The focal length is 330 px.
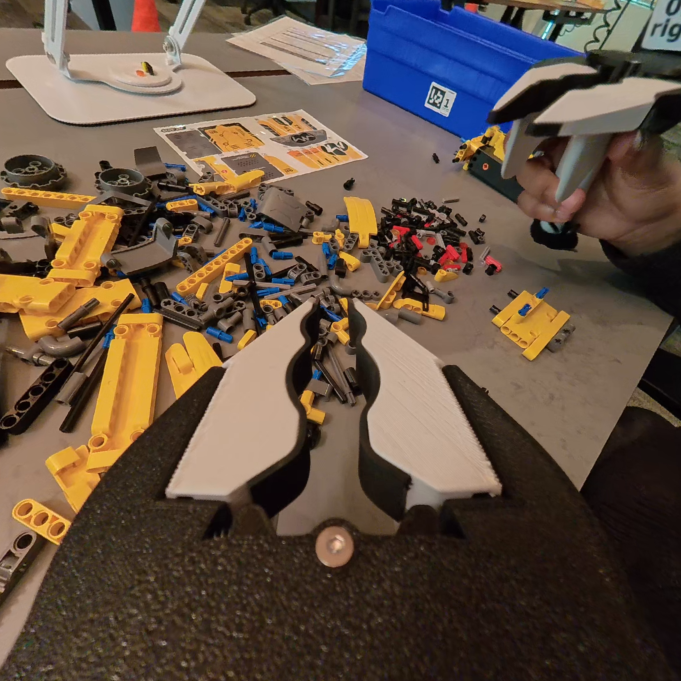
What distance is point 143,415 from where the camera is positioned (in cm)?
16.2

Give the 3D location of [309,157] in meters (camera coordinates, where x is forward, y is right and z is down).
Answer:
(0.362, -0.035, -0.202)

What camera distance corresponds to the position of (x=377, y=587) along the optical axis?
0.158 feet

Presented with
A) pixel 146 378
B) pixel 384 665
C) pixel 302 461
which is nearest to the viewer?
pixel 384 665

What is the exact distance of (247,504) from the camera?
61 millimetres

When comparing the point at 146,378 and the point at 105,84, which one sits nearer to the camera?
the point at 146,378

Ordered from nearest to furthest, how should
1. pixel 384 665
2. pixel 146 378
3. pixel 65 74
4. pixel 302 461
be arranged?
1. pixel 384 665
2. pixel 302 461
3. pixel 146 378
4. pixel 65 74

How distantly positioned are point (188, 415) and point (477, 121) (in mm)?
543

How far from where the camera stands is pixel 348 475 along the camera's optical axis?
17.3cm

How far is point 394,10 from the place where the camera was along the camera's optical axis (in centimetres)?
43.1

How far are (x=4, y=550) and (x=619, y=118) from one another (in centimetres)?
33.3

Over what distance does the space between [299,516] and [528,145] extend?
0.265 meters

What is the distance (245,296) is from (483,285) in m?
0.200

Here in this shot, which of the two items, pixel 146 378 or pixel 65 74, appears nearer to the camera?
pixel 146 378

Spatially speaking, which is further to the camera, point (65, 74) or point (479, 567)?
point (65, 74)

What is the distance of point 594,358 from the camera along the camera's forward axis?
261 millimetres

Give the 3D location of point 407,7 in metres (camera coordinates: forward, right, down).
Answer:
(0.505, 0.103, -0.516)

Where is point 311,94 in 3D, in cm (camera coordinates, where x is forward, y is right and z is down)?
(47.2, -4.2, -35.5)

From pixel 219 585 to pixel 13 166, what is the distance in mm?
344

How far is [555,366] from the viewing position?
249 mm

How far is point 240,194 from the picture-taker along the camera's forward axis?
29.0 centimetres

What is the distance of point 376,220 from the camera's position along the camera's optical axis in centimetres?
31.5

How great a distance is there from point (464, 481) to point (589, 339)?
0.275 meters
